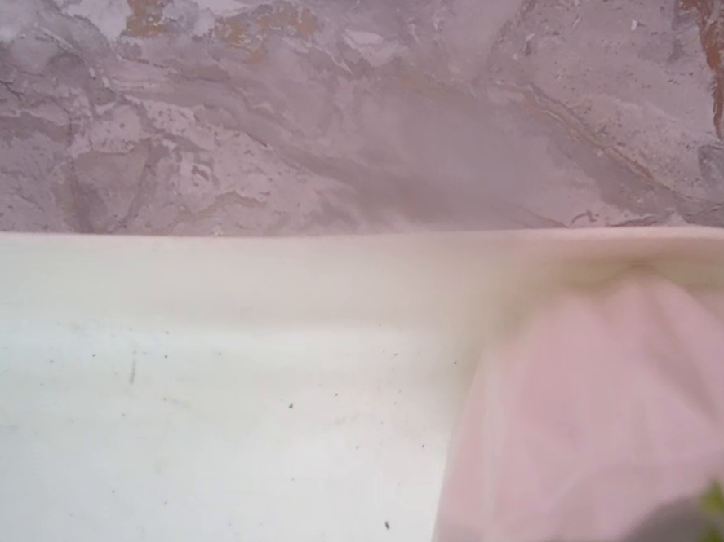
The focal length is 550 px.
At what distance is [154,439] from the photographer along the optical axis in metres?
0.190

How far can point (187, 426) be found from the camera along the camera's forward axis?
189 mm

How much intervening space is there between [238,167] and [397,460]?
10.9 centimetres

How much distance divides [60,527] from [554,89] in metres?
0.214

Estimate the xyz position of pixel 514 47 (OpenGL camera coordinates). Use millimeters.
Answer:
(57, 77, -198)

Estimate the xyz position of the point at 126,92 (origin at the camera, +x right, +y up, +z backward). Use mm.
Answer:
(-81, 60, -214)

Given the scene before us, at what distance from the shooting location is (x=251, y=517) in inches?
7.15

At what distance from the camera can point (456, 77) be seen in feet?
0.653

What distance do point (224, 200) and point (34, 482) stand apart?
10.2 cm

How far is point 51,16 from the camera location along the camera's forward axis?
0.734 ft

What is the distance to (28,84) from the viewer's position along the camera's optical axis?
0.722ft

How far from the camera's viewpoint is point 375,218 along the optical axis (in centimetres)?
19.6

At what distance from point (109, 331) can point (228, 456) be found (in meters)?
0.055

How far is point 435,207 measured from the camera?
0.192 m

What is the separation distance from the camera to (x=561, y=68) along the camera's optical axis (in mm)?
194

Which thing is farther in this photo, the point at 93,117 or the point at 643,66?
the point at 93,117

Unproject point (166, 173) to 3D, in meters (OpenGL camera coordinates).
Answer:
(-0.065, 0.032, -0.207)

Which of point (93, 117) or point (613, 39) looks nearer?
point (613, 39)

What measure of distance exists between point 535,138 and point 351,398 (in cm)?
10.7

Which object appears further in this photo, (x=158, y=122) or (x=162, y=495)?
(x=158, y=122)
